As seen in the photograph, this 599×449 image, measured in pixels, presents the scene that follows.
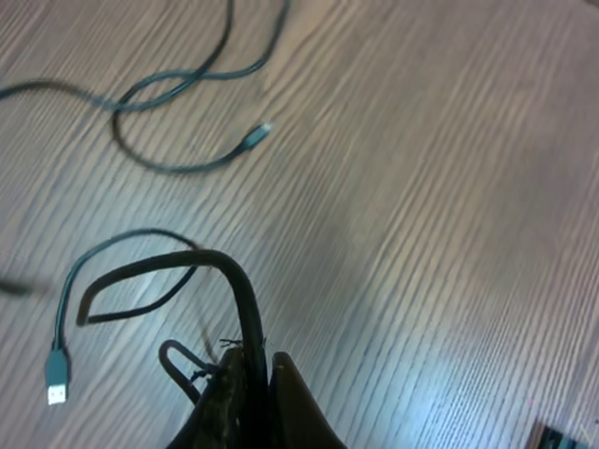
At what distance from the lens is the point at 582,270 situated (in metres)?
0.396

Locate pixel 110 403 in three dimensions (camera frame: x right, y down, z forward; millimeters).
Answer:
(-153, 145, 314)

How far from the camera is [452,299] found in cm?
37.3

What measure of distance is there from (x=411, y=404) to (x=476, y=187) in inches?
8.05

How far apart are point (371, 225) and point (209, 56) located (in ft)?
0.700

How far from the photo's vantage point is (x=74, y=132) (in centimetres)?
33.6

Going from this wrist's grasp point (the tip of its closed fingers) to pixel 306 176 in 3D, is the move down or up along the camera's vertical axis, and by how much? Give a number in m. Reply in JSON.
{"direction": "up", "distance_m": 0.078}

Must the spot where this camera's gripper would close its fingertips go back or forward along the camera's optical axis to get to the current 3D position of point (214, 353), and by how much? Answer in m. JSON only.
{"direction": "forward", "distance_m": 0.238}

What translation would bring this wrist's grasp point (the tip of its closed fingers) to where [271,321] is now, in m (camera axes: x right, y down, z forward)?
(-0.017, 0.048, 0.249)

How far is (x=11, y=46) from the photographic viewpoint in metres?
0.336

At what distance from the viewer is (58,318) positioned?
0.315 metres

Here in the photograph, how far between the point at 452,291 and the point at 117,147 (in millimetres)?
322

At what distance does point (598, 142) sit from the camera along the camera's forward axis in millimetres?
417

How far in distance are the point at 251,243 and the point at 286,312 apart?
0.066 meters

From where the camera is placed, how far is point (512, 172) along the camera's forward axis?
0.399 meters

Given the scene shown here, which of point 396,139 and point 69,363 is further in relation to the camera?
point 396,139

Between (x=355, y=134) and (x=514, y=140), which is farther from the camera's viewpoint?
(x=514, y=140)

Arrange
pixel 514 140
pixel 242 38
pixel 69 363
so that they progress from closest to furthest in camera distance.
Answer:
pixel 69 363, pixel 242 38, pixel 514 140

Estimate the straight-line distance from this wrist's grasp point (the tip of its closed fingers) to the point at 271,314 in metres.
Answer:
0.254

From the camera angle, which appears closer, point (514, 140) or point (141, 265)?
point (141, 265)

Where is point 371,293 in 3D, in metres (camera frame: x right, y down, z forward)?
(0.062, 0.061, 0.362)

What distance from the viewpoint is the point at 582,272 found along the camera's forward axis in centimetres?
39.6

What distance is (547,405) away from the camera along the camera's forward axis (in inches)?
14.70

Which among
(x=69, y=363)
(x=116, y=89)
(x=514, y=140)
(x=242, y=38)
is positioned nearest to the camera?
(x=69, y=363)

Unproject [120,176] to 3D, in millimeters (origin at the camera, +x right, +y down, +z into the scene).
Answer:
(-155, -42, 338)

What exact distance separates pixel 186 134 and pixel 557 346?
1.259 ft

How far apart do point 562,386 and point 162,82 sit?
1.470ft
